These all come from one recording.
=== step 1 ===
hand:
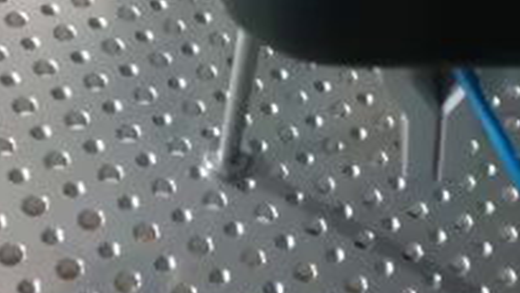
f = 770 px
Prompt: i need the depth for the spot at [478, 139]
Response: 0.340 m

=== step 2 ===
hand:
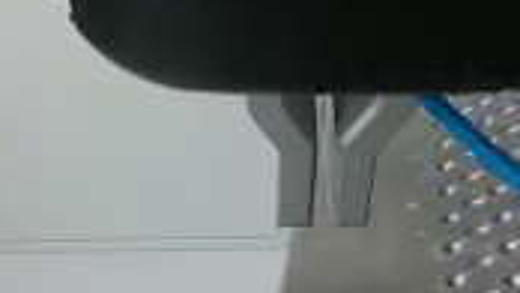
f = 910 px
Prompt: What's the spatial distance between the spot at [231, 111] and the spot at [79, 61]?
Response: 0.243 m

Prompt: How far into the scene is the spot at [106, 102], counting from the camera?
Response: 1.410 m

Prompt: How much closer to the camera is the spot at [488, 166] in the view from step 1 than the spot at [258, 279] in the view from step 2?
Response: 1.099 m

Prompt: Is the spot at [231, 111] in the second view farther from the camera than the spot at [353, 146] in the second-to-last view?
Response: yes

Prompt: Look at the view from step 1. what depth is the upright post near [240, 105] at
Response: 0.283 m

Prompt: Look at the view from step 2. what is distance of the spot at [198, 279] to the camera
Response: 1.448 m

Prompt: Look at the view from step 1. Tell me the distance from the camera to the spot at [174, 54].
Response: 0.343 m

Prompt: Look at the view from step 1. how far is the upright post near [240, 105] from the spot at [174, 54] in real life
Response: 0.072 m

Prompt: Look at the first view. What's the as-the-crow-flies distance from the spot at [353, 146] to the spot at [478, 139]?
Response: 0.060 m

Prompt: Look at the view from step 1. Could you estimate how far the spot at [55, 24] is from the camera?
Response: 0.343 m

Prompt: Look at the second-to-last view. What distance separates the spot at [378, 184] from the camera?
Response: 0.319 m

